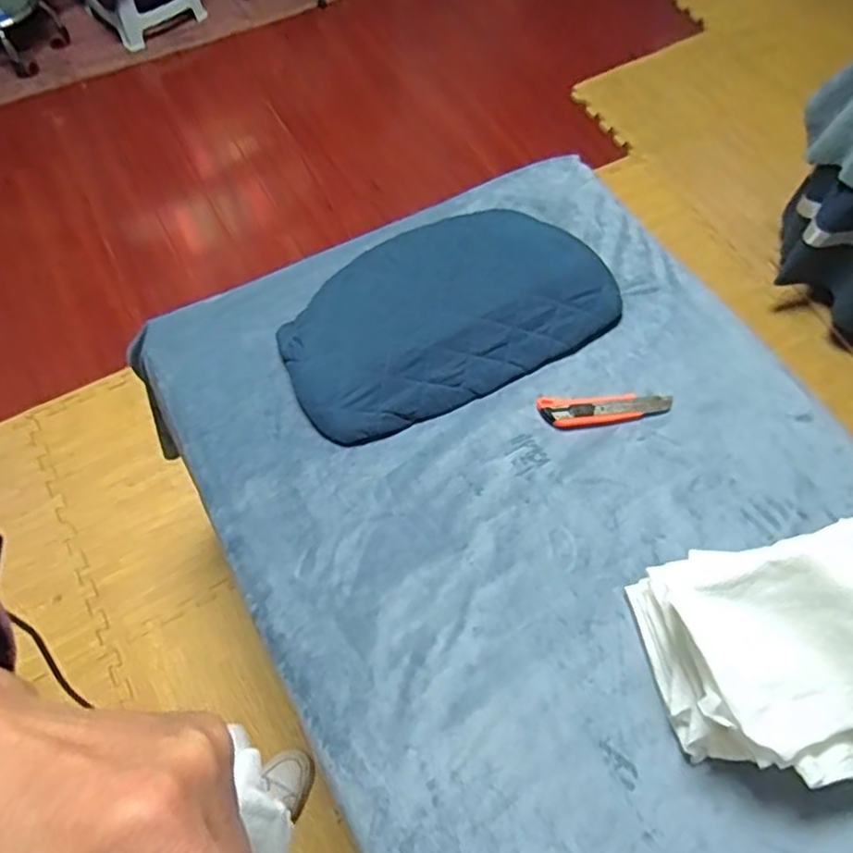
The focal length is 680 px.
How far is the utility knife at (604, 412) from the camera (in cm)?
81.8
